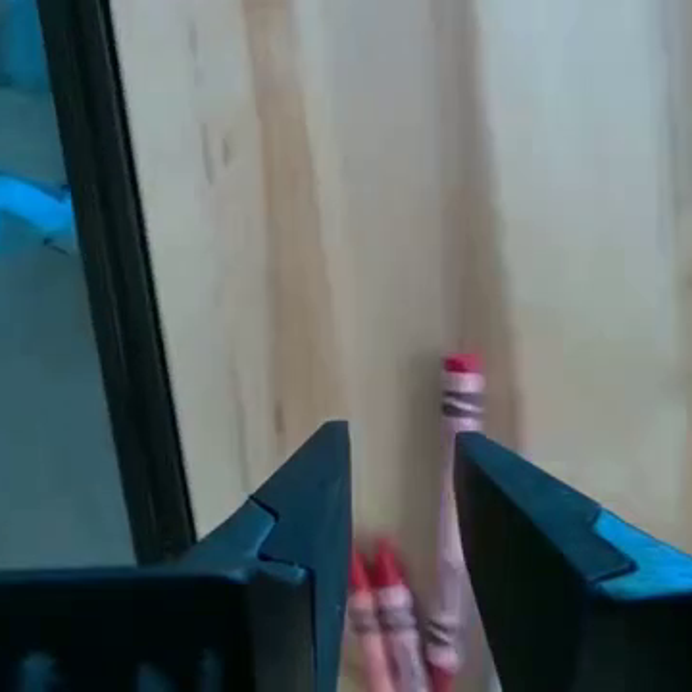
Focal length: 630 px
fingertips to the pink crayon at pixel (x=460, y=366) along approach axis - 4.8 centimetres
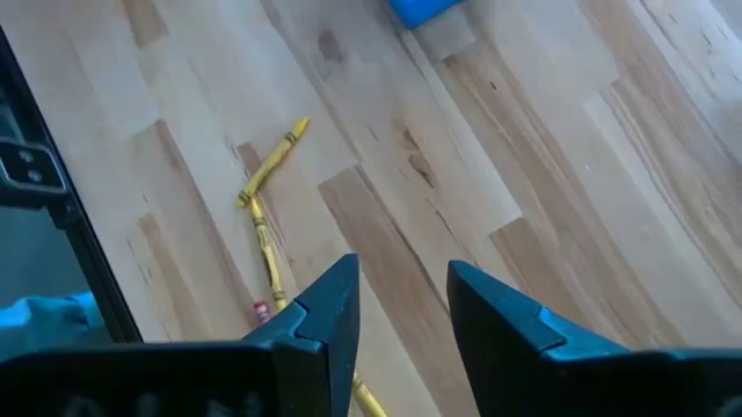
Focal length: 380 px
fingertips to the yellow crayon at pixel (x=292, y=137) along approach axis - 21.5 centimetres
